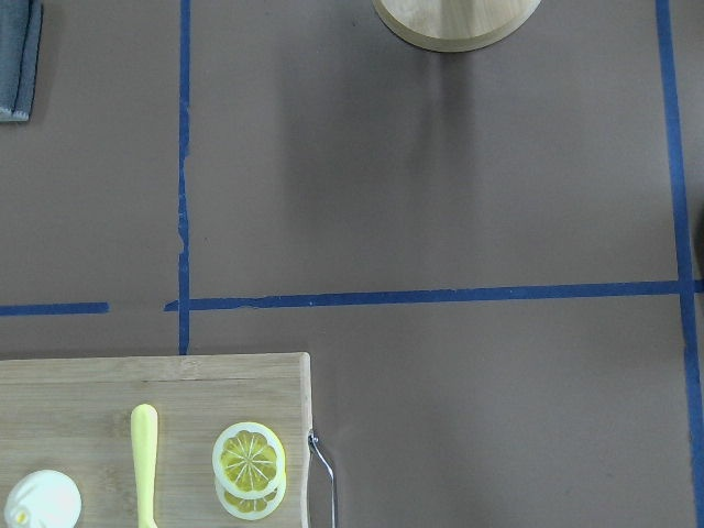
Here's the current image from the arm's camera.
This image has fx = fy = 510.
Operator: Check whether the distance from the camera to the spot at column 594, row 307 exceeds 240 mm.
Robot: Yes.
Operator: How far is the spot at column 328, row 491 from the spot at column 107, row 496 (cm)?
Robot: 18.6 cm.
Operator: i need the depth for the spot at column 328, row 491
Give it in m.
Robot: 0.408 m.
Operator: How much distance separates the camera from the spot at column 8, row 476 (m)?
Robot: 0.440 m.
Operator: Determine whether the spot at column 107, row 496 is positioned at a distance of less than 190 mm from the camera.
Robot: No.
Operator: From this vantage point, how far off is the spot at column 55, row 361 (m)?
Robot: 0.441 m.
